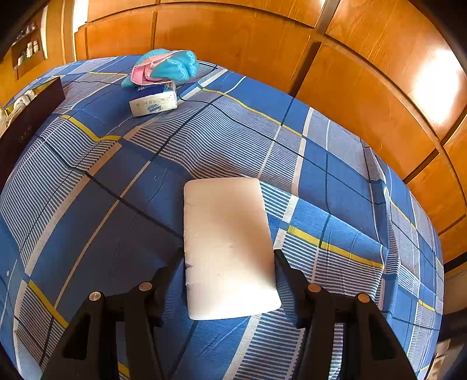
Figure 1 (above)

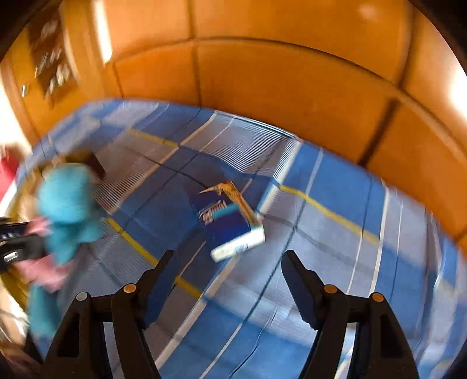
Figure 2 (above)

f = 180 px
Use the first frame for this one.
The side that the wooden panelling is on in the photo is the right.
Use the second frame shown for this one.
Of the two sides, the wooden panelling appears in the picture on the left.
